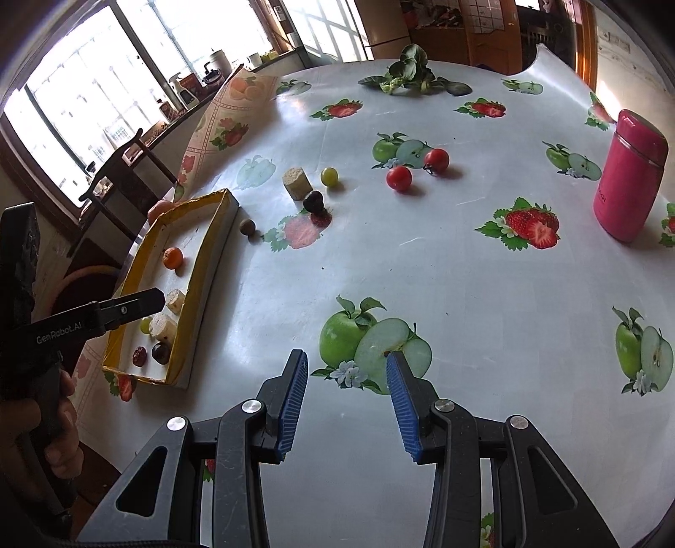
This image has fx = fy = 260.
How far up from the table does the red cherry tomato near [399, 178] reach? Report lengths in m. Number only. 0.022
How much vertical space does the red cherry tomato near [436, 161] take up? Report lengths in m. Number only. 0.025
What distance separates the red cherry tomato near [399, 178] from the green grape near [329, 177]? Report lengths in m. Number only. 0.095
